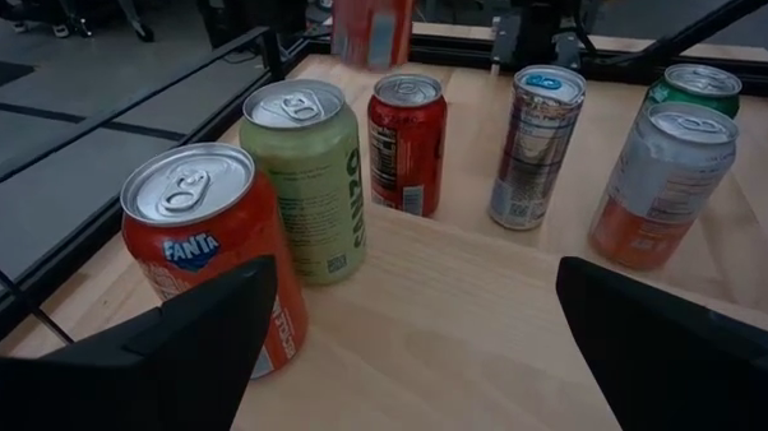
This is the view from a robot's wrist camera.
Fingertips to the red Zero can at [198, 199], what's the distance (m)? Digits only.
0.105
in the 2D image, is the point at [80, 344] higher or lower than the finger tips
lower
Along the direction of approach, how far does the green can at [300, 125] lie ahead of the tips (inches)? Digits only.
4.4
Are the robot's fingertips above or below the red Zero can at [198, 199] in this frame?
below
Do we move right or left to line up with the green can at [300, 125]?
left
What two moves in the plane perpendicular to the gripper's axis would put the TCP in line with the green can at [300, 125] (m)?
0.053 to the left, then 0.022 up
